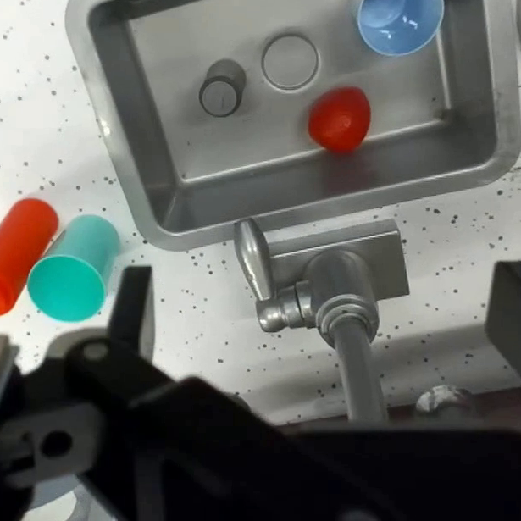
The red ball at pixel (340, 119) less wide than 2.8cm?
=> No
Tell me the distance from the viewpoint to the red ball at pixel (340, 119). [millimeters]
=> Approx. 423mm
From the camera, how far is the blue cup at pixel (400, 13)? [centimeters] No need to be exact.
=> Approx. 38cm
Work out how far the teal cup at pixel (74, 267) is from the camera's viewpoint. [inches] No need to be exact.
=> Approx. 15in
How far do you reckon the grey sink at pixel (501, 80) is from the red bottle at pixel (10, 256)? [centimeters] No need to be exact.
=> Approx. 31cm
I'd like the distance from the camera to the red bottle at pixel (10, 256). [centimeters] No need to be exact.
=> Approx. 39cm
